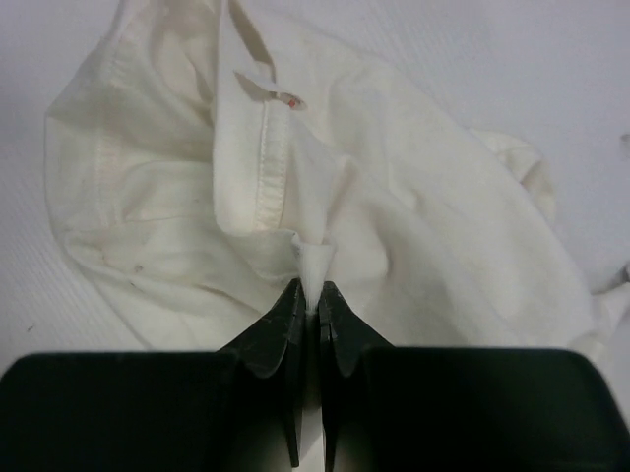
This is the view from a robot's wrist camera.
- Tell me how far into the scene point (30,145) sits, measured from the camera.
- 19.2 centimetres
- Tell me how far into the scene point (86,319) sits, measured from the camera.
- 19.4 centimetres
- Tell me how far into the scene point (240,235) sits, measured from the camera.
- 14.7 centimetres
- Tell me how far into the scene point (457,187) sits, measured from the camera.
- 20.8 centimetres
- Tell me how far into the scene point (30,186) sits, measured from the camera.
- 19.1 centimetres
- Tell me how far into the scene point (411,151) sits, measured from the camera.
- 21.4 centimetres
